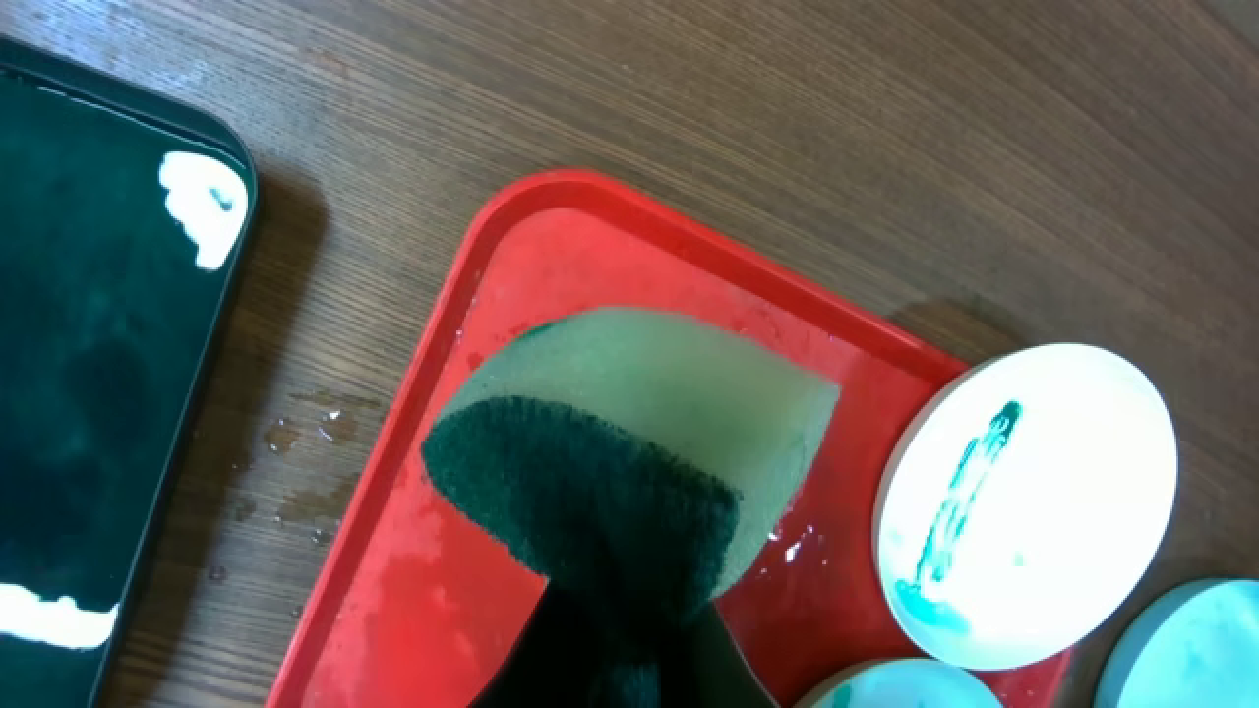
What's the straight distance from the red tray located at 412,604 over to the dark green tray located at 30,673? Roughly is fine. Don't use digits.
Fourteen centimetres.

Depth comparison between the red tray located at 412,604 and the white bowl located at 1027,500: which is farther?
The white bowl.

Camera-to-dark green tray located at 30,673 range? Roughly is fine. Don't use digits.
Twenty-four centimetres.

